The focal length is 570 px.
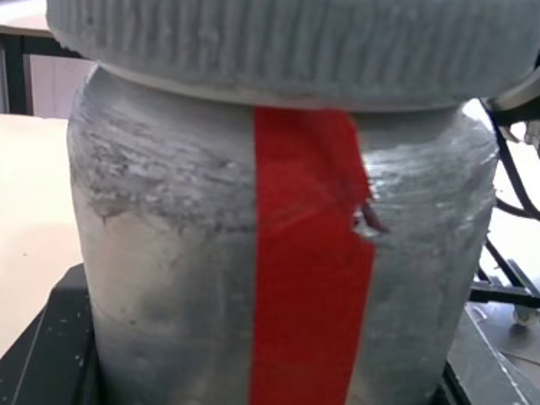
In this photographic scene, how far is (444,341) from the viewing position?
63mm

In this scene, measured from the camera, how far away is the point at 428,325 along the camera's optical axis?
0.197 feet

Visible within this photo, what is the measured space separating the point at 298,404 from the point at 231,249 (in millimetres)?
18

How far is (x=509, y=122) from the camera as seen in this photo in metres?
0.29

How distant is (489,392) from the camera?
0.07m

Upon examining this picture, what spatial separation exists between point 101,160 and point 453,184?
36 millimetres

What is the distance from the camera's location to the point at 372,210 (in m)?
0.06

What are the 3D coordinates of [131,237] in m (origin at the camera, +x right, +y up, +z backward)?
(-0.014, -0.004, -0.056)

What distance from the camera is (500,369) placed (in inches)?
2.70

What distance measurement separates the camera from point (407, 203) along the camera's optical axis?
0.189 feet

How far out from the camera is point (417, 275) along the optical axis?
58mm

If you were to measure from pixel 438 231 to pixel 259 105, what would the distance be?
0.86 inches

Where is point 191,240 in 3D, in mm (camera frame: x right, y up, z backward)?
(-8, -4, -54)

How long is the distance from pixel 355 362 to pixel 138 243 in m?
0.03

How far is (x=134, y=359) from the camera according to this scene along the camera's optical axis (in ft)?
0.19

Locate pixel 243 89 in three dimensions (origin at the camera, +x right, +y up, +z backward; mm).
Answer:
(-3, 10, -52)

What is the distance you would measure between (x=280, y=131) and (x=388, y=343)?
0.02 metres
